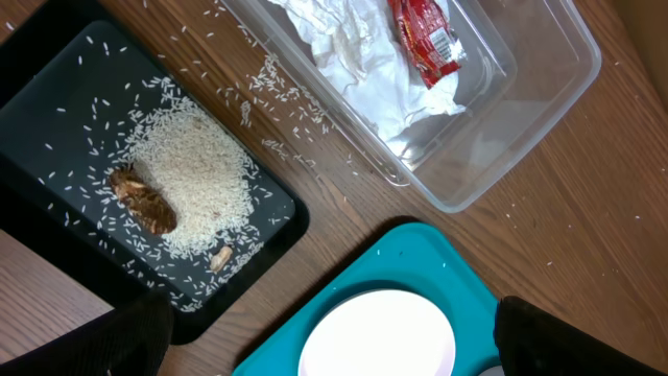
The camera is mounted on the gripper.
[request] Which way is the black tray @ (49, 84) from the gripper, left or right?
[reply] left
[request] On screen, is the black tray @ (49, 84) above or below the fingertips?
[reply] above
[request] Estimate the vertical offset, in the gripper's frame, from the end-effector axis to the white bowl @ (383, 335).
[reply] down: 25.6 centimeters
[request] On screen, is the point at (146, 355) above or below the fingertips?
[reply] below
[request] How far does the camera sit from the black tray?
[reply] 28.5 centimeters
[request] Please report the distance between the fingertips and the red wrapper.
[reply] 30.0 centimeters
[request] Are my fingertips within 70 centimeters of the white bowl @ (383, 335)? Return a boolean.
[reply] true
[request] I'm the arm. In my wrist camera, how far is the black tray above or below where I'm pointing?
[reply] up: 2.7 centimeters
